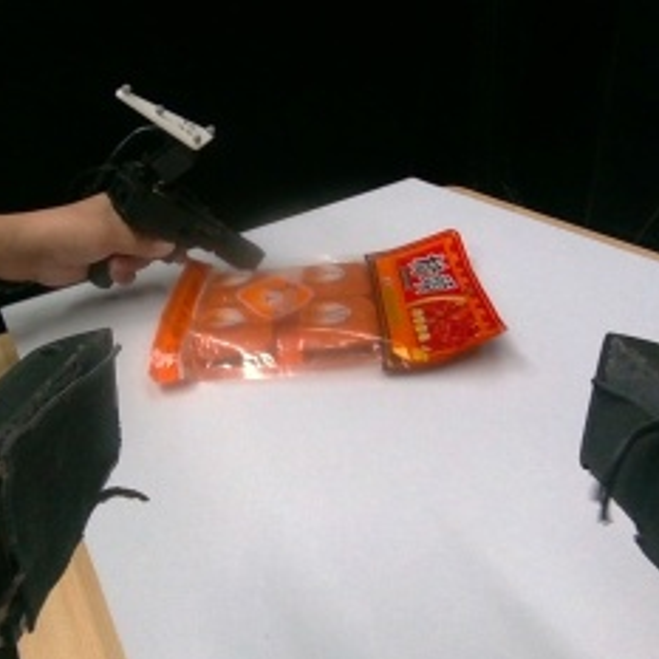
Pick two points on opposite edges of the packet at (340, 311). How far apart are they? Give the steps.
Physical size ≈ 25.4 cm
Endpoints: (157, 333), (486, 294)
Size in pixels = √((486 − 157)² + (333 − 294)²) = 331 px
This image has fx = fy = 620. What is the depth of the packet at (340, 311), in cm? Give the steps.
Distance = focal length × physical size / size in pixels = 620 × 25.4 / 331 = 47.6 cm
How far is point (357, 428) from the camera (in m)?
0.39
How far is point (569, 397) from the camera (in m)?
0.39
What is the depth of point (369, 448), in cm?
37.1
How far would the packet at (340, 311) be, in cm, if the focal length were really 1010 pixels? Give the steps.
Distance = focal length × physical size / size in pixels = 1010 × 25.4 / 331 = 77.5 cm
